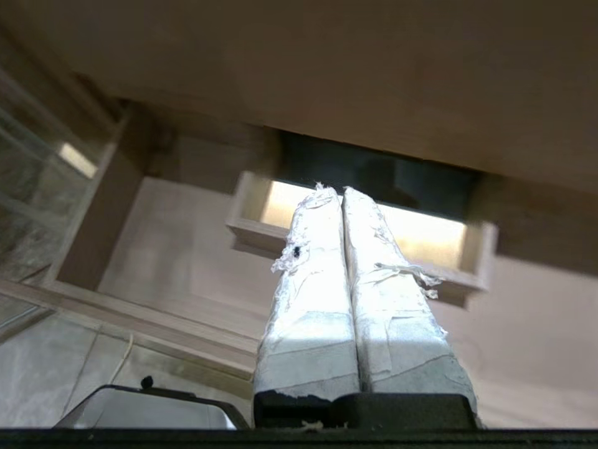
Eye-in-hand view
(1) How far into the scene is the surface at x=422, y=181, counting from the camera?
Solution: ~78.6 cm
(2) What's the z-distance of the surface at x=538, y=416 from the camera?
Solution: ~60.5 cm
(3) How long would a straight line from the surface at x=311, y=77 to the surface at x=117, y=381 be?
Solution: ~81.5 cm
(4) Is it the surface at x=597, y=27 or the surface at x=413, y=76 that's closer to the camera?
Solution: the surface at x=597, y=27
